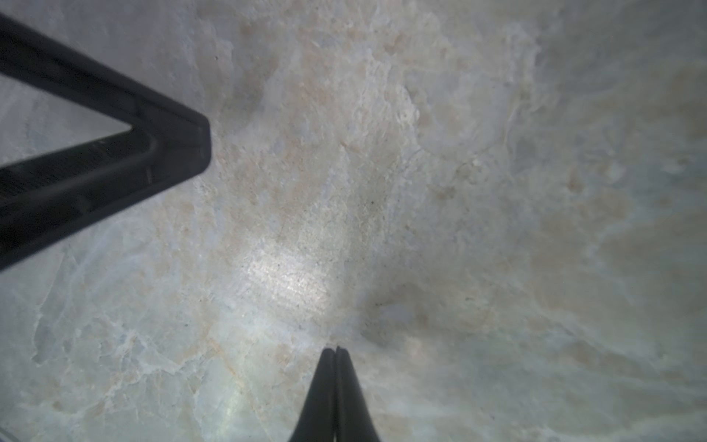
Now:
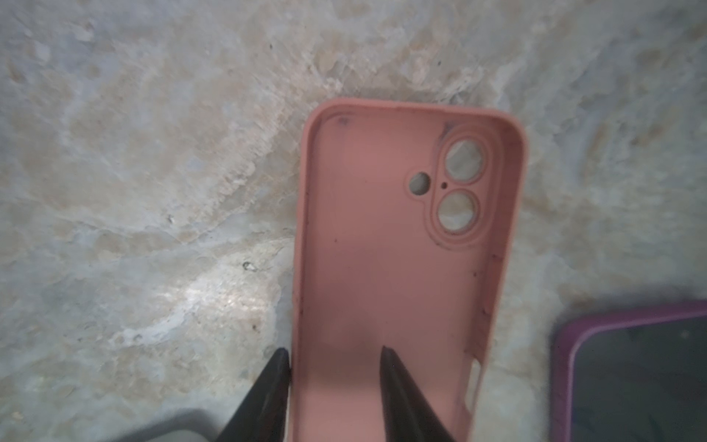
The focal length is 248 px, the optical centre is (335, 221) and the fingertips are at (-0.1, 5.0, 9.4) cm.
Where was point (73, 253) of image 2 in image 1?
[534, 347]
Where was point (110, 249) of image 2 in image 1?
[575, 358]
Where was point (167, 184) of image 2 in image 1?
[680, 324]
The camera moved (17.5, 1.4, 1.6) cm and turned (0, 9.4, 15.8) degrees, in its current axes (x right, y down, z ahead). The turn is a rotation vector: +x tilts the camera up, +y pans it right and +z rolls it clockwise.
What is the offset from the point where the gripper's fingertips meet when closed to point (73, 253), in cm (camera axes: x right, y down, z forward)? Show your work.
In image 1: (534, 347)
Lens distortion: small
Without the rotation = (534, 347) rotated by (0, -9.4, -15.8) degrees = (497, 286)
Disparity in x = 497 - 73 = 424 px
Pixels from centre = 497 - 335 = 162 px
Depth = (focal length × move right - pixels from centre × move ahead) / disparity = (248 × 17.5 - 162 × 1.6) / 424 = (4340 - 259.2) / 424 = 4080.8 / 424 = 9.6 cm
Right of the camera = (x - centre x) × depth / focal length = (73 - 335) × 9.6 / 248 = -10.1 cm
Down from the camera = (y - centre y) × depth / focal length = (253 - 221) × 9.6 / 248 = 1.2 cm
Offset = (right, down, depth) - fingertips = (-10.1, 1.2, 9.6) - (-0.1, 5.0, 9.4) = (-10.0, -3.8, 0.2) cm
Would the fingertips close on that exact spot? no
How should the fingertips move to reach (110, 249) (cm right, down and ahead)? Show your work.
In image 1: (575, 358)
Lens distortion: small
Without the rotation = (575, 358) rotated by (0, -9.4, -15.8) degrees = (530, 284)
Disparity in x = 530 - 110 = 420 px
Pixels from centre = 530 - 335 = 195 px
Depth = (focal length × move right - pixels from centre × move ahead) / disparity = (248 × 17.5 - 195 × 1.6) / 420 = (4340 - 312) / 420 = 4028 / 420 = 9.6 cm
Right of the camera = (x - centre x) × depth / focal length = (110 - 335) × 9.6 / 248 = -8.7 cm
Down from the camera = (y - centre y) × depth / focal length = (249 - 221) × 9.6 / 248 = 1.1 cm
Offset = (right, down, depth) - fingertips = (-8.7, 1.1, 9.6) - (-0.1, 5.0, 9.4) = (-8.6, -3.9, 0.2) cm
Would the fingertips close on that exact spot? no
